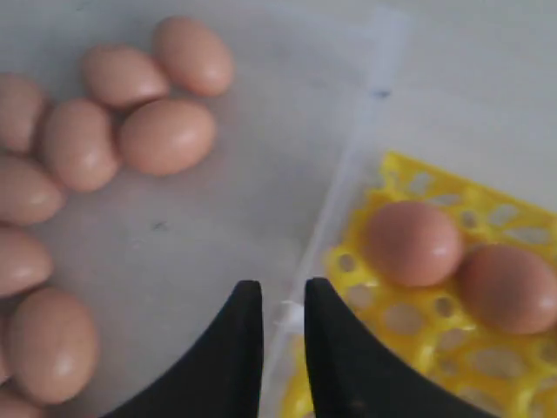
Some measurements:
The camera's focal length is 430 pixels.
1. So which is further, point (x=85, y=252) or point (x=535, y=219)?
Point (x=85, y=252).
2. Depth reading at point (x=42, y=250)? Round it. Don't use digits.
Twenty-four centimetres.
3. Need depth of point (x=198, y=148) from the camera. Round it. Don't use digits.
Twenty-five centimetres.
4. Looking at this photo, what's the depth of point (x=298, y=374)? Round it. Don't use digits.
Twenty-two centimetres.
